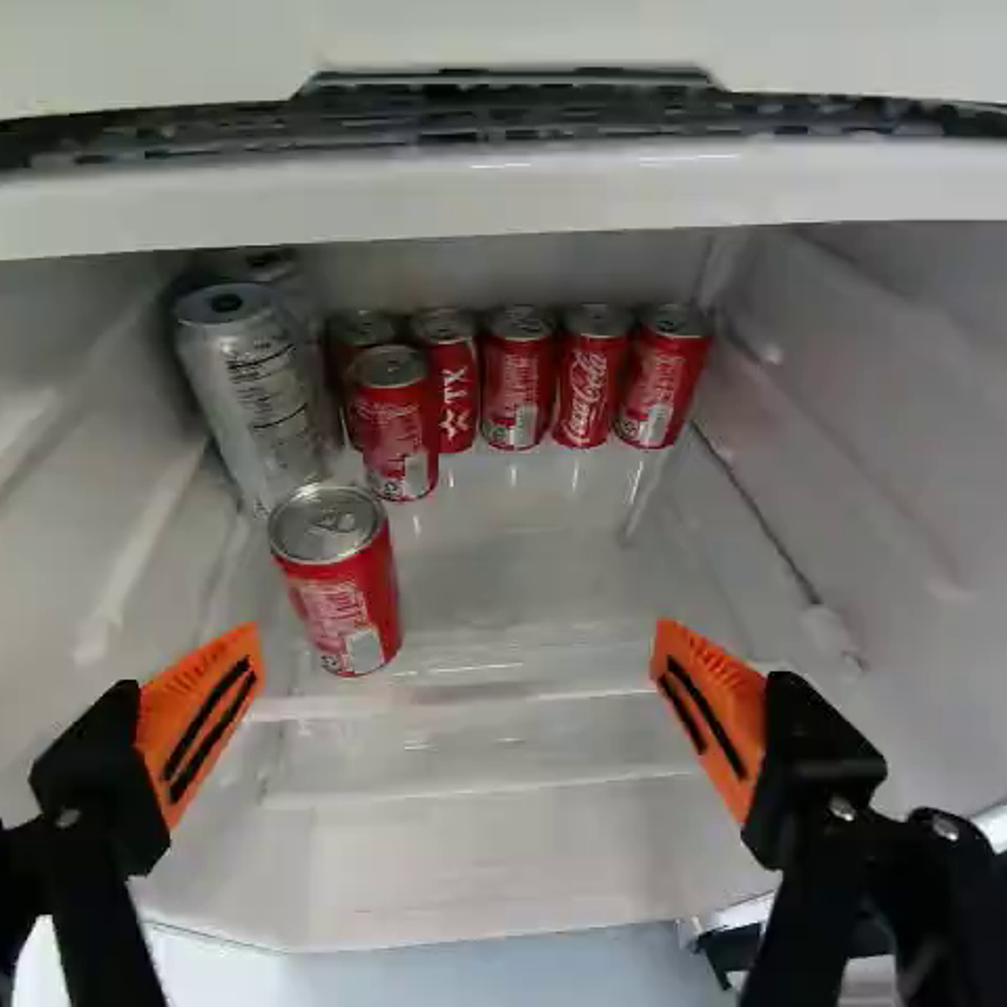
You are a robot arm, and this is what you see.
To swap the red drink can at (594, 347) and the silver can at (236, 334), which way should someone at the camera slide the red drink can at (594, 347), right or left?
Answer:
left
To find the red drink can at (594, 347) in the image after spotting the silver can at (236, 334), should I look left or right?
Answer:
right
